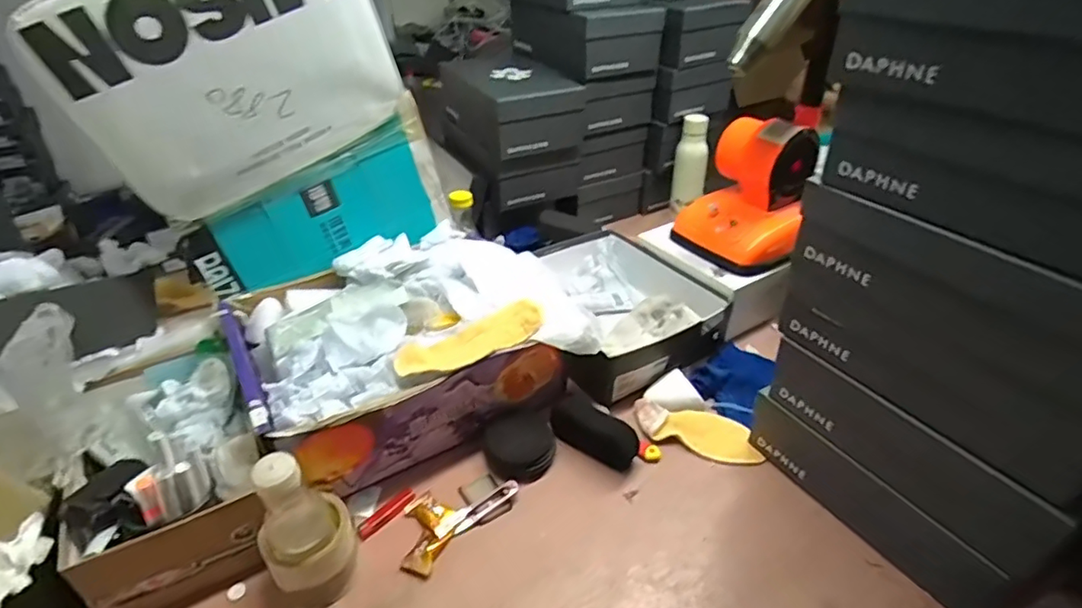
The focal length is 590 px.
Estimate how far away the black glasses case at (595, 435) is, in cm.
78.4
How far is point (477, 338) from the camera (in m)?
0.737
